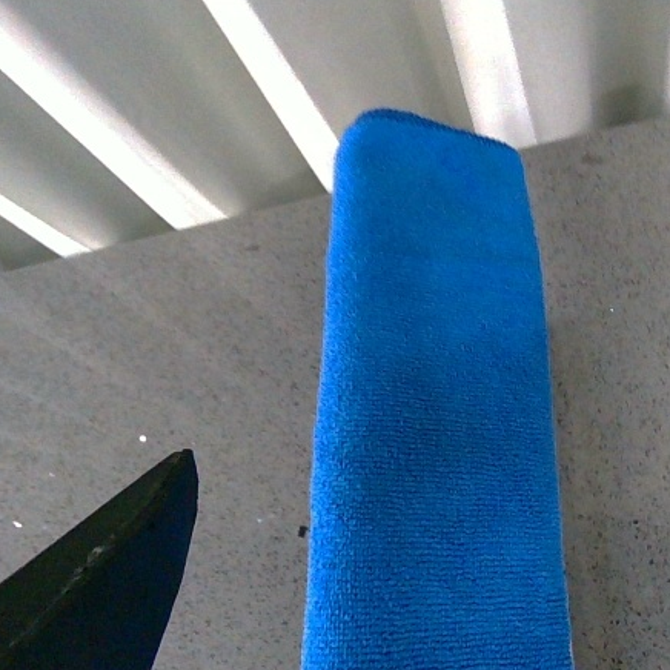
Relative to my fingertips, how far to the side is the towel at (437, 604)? It comes to 0.5 inches right.
